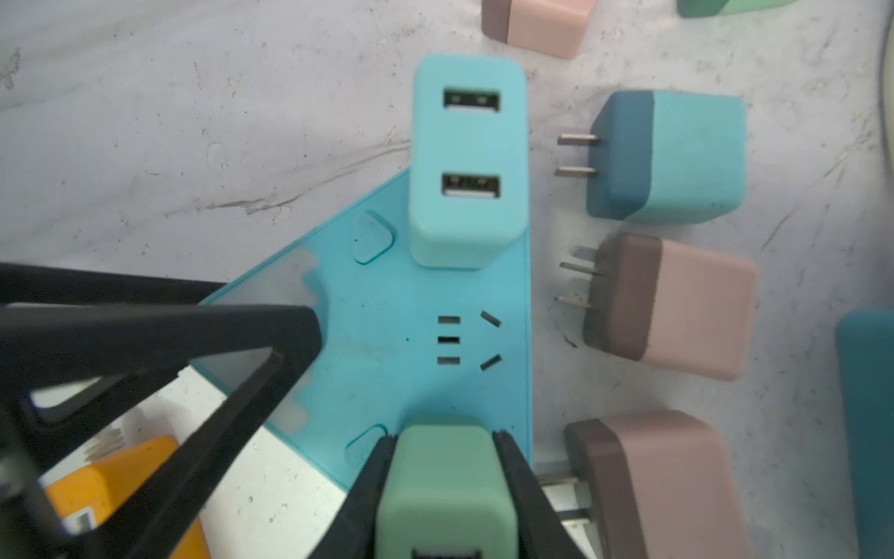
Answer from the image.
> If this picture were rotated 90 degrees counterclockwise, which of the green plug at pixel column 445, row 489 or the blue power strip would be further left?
The blue power strip.
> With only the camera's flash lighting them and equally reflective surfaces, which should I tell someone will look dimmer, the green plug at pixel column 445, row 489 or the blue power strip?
The blue power strip.
